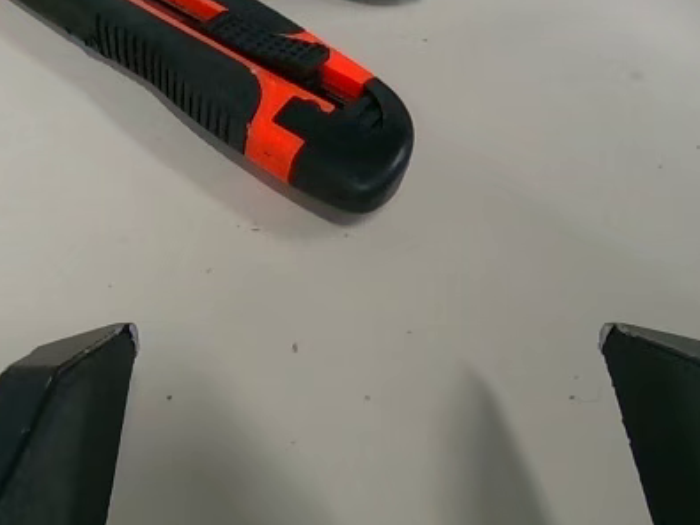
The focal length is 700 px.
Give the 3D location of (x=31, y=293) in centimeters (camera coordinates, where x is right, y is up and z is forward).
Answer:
(-5.7, -0.5, 12.2)

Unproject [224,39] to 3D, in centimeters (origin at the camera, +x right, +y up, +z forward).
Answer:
(-2.9, 5.0, 16.1)

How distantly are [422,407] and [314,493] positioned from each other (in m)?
0.03

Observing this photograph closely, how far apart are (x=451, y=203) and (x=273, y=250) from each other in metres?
0.04

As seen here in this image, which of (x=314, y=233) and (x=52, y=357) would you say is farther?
(x=314, y=233)

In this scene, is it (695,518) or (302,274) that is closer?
(695,518)

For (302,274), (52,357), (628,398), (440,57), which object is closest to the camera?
(52,357)

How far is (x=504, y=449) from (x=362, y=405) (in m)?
0.03

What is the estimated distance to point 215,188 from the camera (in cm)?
14.7

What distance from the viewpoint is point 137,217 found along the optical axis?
139 millimetres

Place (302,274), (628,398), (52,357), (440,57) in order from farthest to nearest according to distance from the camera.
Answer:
(440,57)
(302,274)
(628,398)
(52,357)

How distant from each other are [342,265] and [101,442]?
0.07 metres

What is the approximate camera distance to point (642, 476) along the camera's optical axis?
9.4 cm

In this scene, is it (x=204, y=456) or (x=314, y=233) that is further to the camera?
(x=314, y=233)

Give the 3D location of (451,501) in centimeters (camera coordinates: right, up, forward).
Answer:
(1.7, -4.0, 11.7)

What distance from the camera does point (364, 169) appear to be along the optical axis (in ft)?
0.48

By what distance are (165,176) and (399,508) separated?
0.269 ft

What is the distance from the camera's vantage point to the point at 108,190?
14.1 cm

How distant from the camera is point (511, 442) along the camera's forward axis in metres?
0.12

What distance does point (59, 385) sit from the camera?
0.238 feet

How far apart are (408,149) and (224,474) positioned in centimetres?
8.0

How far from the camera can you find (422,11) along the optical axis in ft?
0.66

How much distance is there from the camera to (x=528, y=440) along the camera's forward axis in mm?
126
